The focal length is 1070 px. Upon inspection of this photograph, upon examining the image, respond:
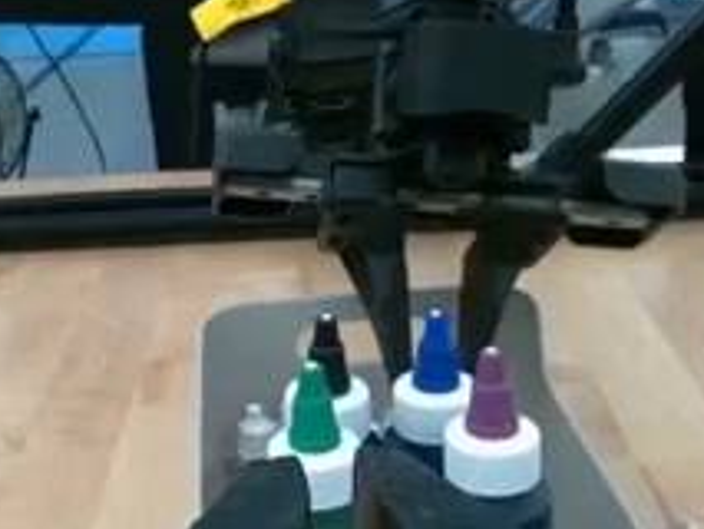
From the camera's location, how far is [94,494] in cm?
47.5

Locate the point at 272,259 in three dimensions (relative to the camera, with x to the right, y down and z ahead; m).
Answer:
(-0.056, -0.003, 0.733)

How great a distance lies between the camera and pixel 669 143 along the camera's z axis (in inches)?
35.81

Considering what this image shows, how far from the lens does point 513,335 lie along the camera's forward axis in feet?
1.525

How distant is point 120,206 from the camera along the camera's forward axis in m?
0.804

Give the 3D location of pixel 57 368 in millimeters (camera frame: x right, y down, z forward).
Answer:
(-167, 59, 591)

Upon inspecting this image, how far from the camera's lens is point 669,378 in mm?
566

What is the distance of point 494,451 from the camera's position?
341 millimetres

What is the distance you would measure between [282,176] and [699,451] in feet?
0.781

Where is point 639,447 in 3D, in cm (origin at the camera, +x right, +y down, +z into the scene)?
(12.9, 8.4, 50.6)

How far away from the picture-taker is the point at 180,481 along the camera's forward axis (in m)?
0.486

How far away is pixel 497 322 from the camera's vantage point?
0.426 meters

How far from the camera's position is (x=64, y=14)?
3.920 feet
